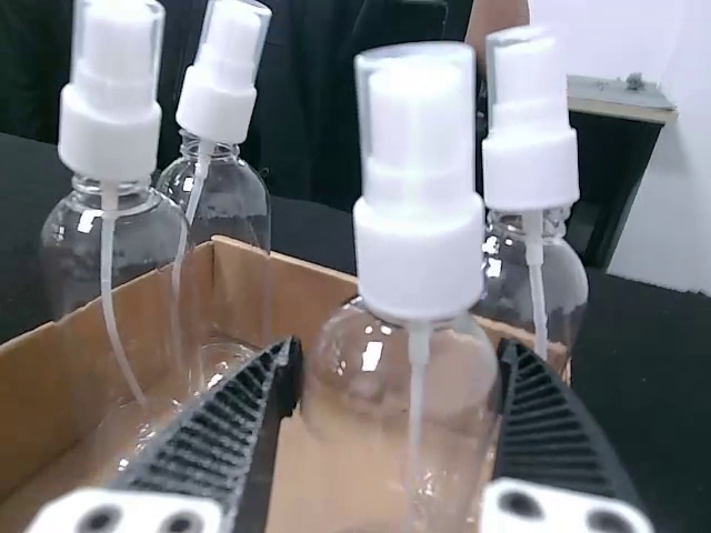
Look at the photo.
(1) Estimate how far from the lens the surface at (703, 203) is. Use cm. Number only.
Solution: 115.6
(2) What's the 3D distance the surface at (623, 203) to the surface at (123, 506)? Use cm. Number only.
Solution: 140.3
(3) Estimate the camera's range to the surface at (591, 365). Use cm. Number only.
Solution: 23.0
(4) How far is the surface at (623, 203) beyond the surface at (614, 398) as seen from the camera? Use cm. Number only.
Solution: 105.1
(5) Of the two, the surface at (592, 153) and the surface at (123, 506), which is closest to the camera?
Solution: surface at (123, 506)
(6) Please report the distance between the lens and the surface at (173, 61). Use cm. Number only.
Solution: 51.2
